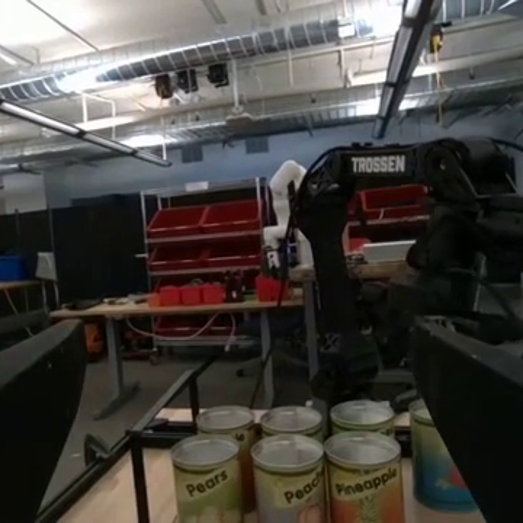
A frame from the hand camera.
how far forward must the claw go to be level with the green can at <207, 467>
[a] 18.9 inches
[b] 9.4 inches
[b] 9.4 inches
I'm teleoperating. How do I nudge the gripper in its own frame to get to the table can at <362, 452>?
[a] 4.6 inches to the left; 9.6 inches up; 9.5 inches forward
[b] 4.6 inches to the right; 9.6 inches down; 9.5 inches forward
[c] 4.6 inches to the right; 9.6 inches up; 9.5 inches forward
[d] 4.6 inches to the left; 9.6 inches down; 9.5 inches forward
[b] 4.6 inches to the right; 9.6 inches down; 9.5 inches forward
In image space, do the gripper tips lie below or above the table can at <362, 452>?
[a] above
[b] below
[a] above
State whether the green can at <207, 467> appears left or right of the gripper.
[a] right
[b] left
[b] left
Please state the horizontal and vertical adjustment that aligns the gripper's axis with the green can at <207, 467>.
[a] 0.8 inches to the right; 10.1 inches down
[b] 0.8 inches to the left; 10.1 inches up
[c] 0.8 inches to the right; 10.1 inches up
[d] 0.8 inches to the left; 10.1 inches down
[d] 0.8 inches to the left; 10.1 inches down
